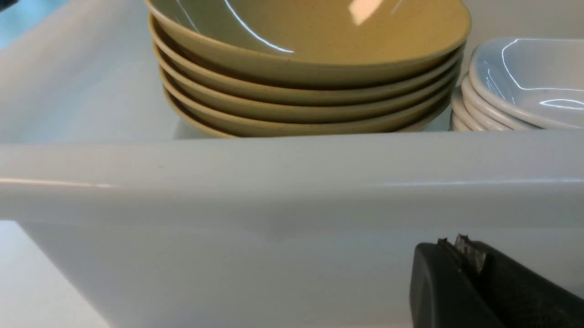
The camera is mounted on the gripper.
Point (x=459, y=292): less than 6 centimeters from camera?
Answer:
no
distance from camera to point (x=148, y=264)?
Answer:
~18.6 centimeters
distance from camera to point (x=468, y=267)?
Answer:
~9.7 centimeters
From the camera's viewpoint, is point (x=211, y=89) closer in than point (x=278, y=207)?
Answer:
no
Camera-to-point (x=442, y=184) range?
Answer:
~12.6 centimeters
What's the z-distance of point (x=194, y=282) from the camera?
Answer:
~19.5 centimeters
